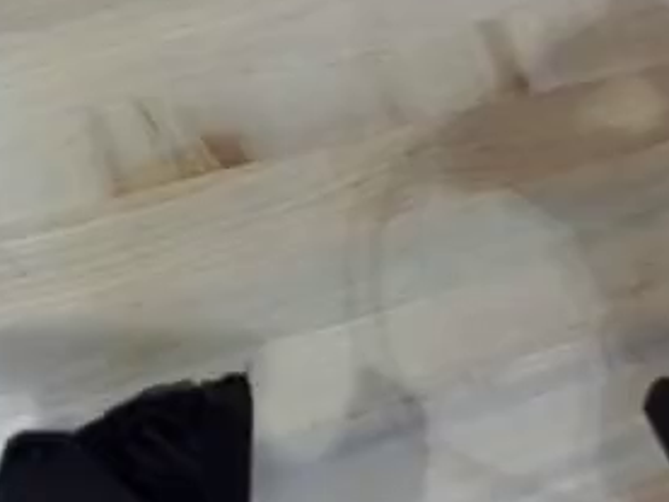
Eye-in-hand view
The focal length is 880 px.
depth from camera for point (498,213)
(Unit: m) 0.491
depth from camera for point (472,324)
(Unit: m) 0.477
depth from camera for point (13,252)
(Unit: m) 0.414
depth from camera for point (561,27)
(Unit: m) 0.520
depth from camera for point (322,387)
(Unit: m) 0.448
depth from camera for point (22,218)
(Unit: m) 0.418
